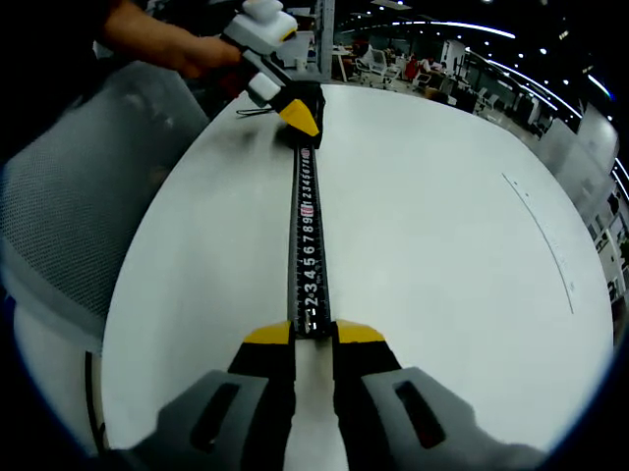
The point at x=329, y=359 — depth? Around 0.115m
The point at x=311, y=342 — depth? Around 0.121m
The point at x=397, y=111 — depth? Around 0.395m
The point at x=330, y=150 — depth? Around 0.258m
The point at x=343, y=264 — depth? Around 0.158m
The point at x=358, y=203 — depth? Around 0.198m
